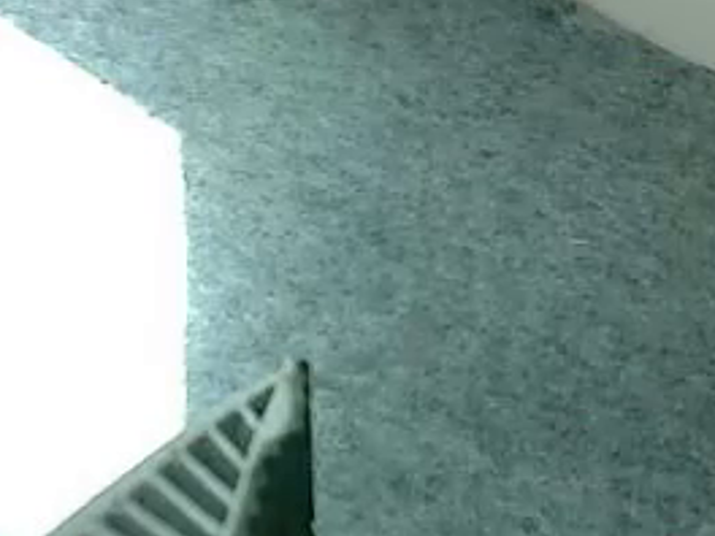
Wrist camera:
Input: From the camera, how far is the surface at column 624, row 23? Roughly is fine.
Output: Approximately 52 centimeters.
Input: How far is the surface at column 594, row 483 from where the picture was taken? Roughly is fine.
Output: Approximately 33 centimeters.
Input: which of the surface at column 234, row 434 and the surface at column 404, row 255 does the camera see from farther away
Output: The surface at column 404, row 255.
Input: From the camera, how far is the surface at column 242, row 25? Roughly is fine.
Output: Approximately 45 centimeters.
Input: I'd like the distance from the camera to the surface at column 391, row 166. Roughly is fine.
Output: Approximately 41 centimeters.
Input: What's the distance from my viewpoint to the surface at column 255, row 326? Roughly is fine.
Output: Approximately 35 centimeters.
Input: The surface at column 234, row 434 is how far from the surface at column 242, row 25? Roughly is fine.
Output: Approximately 35 centimeters.
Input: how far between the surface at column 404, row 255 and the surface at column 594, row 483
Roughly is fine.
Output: Approximately 9 centimeters.
